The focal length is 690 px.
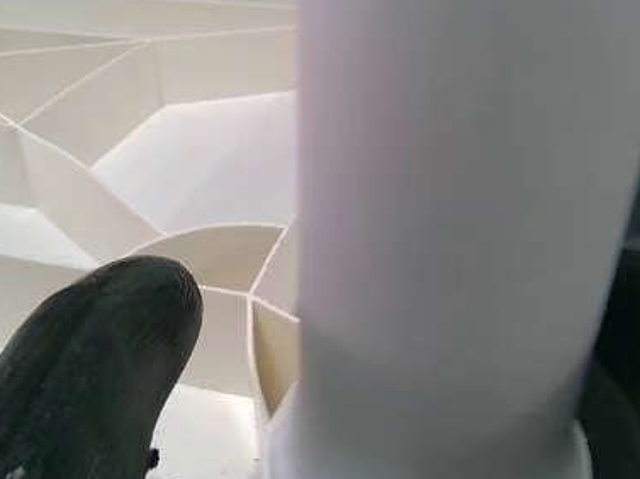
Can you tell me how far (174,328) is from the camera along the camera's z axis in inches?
3.45

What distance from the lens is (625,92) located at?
6.2 centimetres

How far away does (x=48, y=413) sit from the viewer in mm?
62

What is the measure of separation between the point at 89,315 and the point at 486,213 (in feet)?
0.14

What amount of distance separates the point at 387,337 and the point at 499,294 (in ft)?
0.04

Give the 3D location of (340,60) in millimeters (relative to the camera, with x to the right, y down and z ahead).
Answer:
(2, -17, 63)

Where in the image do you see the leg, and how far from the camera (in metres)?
(465, 145), 0.062 metres

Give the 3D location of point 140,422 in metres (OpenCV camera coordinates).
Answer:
(-0.020, 0.020, 0.078)

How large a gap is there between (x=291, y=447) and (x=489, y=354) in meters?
0.03

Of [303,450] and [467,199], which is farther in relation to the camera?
[303,450]

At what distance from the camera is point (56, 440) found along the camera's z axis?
6.2cm

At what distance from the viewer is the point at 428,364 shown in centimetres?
7.3

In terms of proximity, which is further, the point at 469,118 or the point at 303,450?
the point at 303,450

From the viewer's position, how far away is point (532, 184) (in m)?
0.06

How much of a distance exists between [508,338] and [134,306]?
4.2 cm

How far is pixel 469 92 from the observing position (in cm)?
6.0

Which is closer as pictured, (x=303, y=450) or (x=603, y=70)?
(x=603, y=70)

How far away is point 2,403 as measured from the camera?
6.3cm
